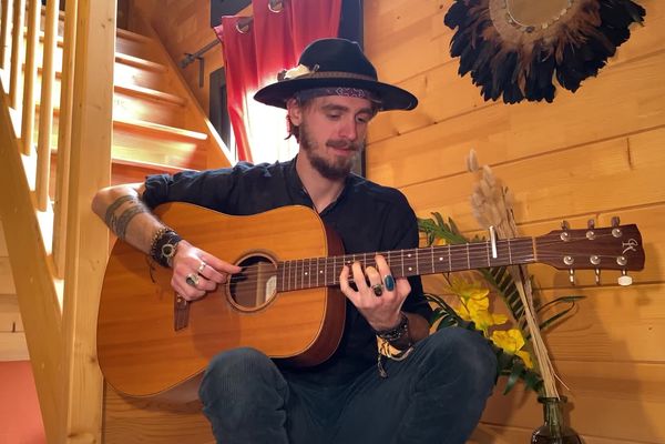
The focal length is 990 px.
the acoustic guitar length (m):
1.0
the flower arrangement_width (m):
0.3
the black wide-brim hat camera distance (m):
2.0
